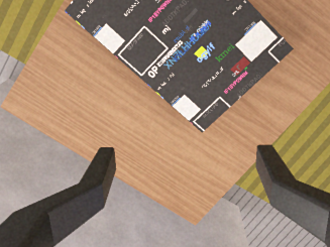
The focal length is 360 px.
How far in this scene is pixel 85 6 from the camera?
414 millimetres

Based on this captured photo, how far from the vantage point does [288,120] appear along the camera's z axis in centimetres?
49.9

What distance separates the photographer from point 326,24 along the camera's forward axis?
1.452 feet

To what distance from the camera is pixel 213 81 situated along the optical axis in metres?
0.447

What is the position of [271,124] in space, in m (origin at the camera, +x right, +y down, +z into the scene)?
(0.151, 0.001, 0.502)

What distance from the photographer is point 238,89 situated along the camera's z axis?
45.0 centimetres

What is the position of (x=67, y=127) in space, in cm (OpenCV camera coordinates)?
(-13.7, 0.5, 51.3)

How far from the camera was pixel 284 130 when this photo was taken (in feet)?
1.660

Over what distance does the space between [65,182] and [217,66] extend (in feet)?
1.951

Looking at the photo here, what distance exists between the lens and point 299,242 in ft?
4.521

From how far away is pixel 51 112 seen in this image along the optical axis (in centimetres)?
50.4

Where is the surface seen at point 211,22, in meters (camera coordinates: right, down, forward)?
(0.055, -0.119, 0.417)

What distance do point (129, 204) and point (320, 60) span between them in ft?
2.173

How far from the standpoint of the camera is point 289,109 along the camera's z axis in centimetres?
49.2
